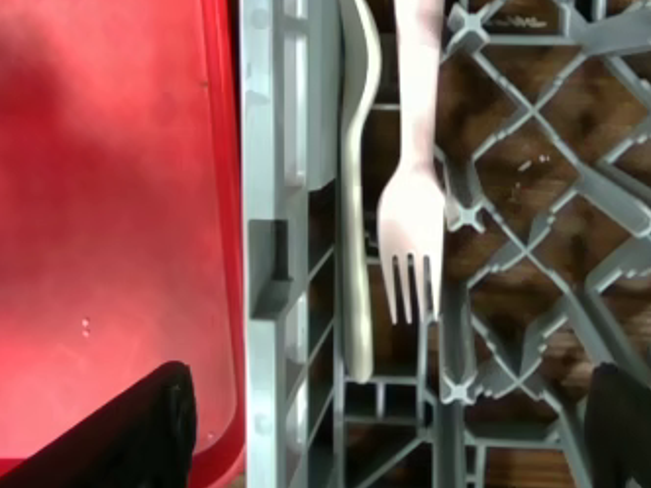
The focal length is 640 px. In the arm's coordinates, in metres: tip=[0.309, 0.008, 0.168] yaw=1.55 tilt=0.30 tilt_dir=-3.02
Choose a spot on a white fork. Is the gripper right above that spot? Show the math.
White fork: pixel (416, 183)
Where the gripper would land: (409, 208)
Offset right in the image ≈ 0.002 m
Offset up in the image ≈ 0.009 m
Image right, in the arm's axes = (cos(yaw), sin(yaw)) = (cos(1.55), sin(1.55)) = (0.021, 1.000)
Image up, in the arm's axes = (-sin(yaw), cos(yaw)) = (-1.000, 0.021)
Move = offset right × image right + offset up × image up = 0.002 × (0.021, 1.000) + 0.009 × (-1.000, 0.021) = (-0.009, 0.002) m
Goal = tip + move = (0.309, 0.008) + (-0.009, 0.002) = (0.300, 0.010) m
Distance to move = √((-0.009)² + 0.002²) = 0.009 m
Lined up (within 0.02 m)? 0.009 < 0.02, so yes
